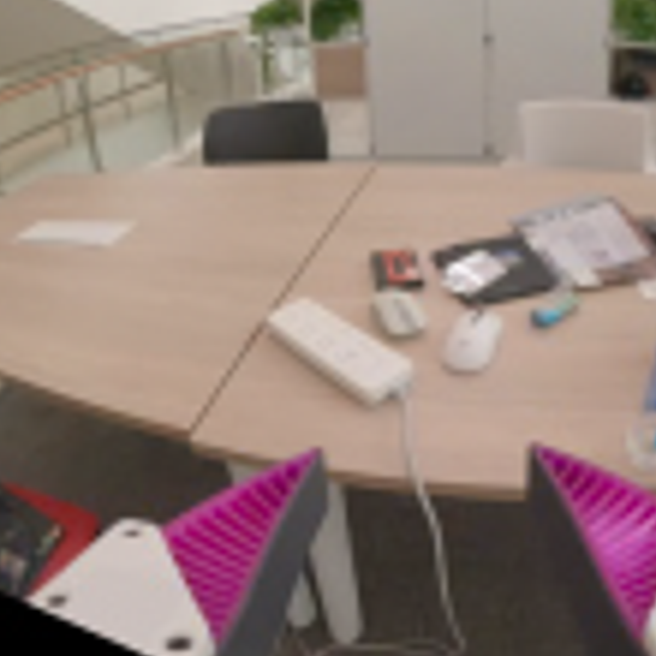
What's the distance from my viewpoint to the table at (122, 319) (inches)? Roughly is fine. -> Roughly 33 in from the viewpoint.
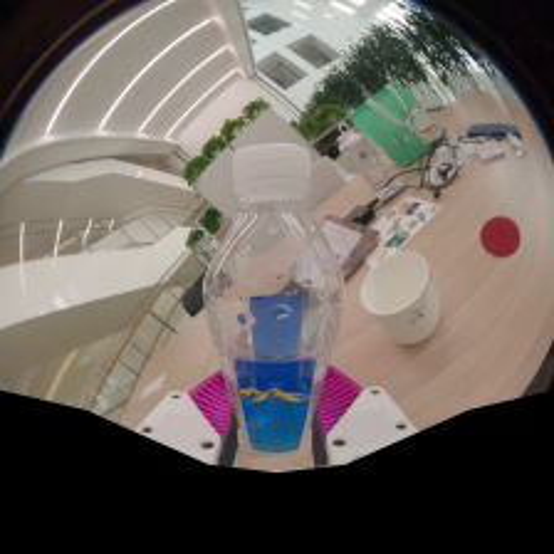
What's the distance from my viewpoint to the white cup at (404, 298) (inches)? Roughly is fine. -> Roughly 9 in from the viewpoint.
